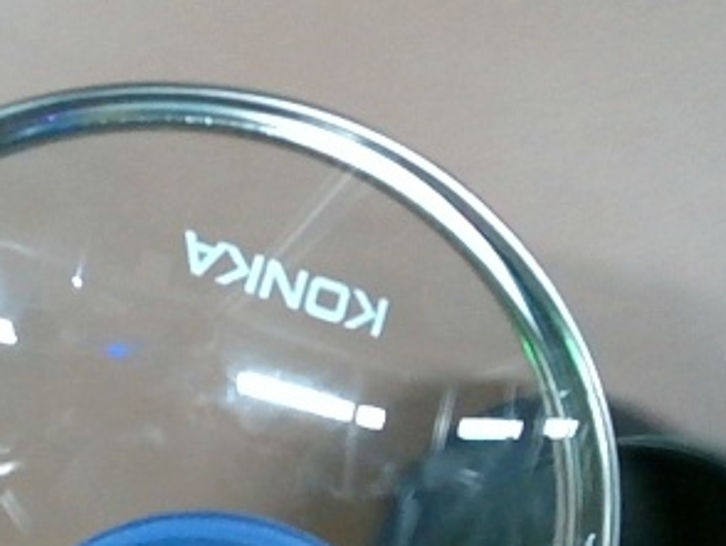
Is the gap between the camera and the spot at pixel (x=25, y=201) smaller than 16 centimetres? No.
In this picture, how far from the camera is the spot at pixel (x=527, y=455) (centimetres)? 20.4 centimetres.
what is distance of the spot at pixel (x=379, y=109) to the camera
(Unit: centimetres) 39.3 centimetres.
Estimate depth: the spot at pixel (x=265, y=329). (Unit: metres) 0.275 metres.
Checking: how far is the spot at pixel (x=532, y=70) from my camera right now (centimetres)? 39.8 centimetres.
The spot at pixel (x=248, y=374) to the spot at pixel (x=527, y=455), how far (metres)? 0.090 metres.
